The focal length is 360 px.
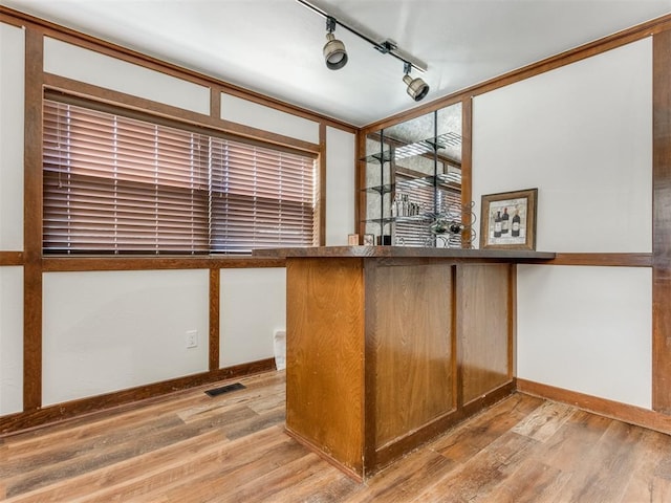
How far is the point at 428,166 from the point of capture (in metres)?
3.54

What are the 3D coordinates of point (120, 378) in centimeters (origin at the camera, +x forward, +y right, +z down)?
(250, -148, 87)

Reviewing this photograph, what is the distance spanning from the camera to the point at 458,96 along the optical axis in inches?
124

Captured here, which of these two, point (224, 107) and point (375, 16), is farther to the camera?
point (224, 107)

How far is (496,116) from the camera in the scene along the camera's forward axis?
2.92 metres

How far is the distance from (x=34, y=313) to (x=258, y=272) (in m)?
1.53

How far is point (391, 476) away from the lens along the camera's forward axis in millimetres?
1706

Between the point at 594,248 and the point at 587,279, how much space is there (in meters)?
0.21

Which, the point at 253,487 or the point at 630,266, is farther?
the point at 630,266

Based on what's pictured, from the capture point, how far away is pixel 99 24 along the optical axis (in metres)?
2.26

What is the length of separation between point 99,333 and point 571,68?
3692 mm

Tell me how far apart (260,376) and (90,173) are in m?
1.99

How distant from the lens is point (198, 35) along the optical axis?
2.36 meters

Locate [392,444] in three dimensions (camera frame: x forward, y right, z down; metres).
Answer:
(1.81, 0.28, 0.96)

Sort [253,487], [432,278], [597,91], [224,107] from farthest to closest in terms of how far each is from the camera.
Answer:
[224,107] → [597,91] → [432,278] → [253,487]

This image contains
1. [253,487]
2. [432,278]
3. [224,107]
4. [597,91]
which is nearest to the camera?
[253,487]

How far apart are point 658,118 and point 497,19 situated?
3.70ft

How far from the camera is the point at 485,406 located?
2.43 meters

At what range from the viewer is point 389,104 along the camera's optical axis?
345 cm

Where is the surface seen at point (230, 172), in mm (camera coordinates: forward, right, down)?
(3111, -900, -676)

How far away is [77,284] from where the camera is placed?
2354mm

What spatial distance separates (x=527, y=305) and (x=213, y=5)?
2.88 m

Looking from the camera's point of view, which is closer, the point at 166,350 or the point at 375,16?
the point at 375,16
